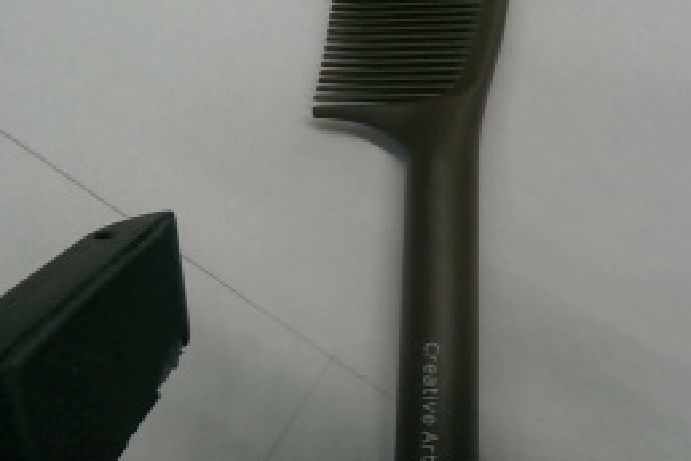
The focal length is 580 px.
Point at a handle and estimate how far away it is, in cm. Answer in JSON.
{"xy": [435, 451], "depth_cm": 12.3}
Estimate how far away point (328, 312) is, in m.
0.151
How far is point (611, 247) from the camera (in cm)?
15.3
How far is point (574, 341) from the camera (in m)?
0.147
